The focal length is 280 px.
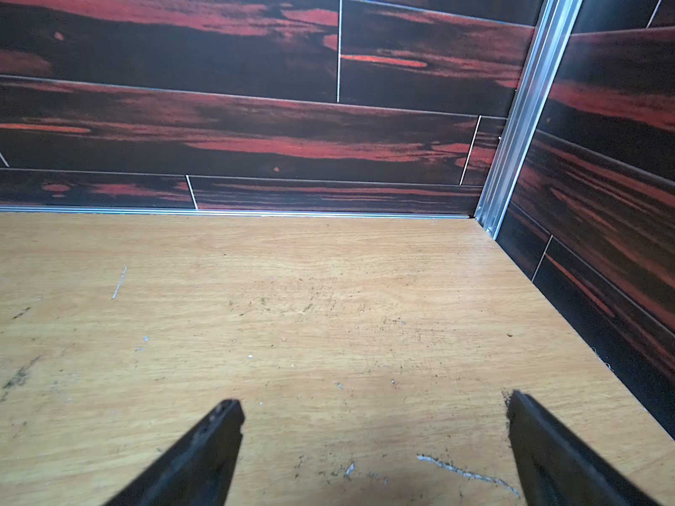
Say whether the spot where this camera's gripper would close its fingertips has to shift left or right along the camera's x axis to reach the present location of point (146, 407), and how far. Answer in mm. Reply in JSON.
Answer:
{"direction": "left", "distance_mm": 143}

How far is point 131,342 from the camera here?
0.26 metres

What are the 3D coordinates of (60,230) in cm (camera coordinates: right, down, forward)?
(-34.9, -2.7, 40.4)

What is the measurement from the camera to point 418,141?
0.44 m

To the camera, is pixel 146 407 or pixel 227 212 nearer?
pixel 146 407

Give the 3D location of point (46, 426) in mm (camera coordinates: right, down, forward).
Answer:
(-186, 105, 207)

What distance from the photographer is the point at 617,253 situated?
28.3 cm

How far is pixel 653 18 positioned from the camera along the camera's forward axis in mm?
247

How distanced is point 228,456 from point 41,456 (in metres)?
0.18

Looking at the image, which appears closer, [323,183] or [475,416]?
[475,416]

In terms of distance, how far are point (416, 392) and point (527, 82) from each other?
1.415ft

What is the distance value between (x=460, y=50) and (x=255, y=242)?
377 mm

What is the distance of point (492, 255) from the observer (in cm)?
39.2

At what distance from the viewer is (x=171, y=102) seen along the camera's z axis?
40.3cm

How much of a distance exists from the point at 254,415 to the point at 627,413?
0.962 feet

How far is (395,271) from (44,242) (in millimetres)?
423

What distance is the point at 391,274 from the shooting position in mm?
347

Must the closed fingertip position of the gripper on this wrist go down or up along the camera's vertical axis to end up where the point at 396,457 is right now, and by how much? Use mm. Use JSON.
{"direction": "down", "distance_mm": 77}

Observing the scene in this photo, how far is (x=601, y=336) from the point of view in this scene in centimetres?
29.6

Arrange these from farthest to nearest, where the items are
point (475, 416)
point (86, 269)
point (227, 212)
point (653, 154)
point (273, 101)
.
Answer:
point (227, 212), point (273, 101), point (86, 269), point (653, 154), point (475, 416)

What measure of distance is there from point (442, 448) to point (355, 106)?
39.7 cm

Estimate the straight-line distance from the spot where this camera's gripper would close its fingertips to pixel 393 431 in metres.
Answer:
0.13

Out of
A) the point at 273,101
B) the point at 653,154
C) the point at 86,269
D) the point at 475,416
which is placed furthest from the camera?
the point at 273,101

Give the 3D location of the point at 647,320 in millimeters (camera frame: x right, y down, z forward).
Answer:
(312, 64, 252)

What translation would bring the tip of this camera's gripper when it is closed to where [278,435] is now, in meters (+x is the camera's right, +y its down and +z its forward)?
(-0.050, 0.066, 0.104)

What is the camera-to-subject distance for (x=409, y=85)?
399 mm
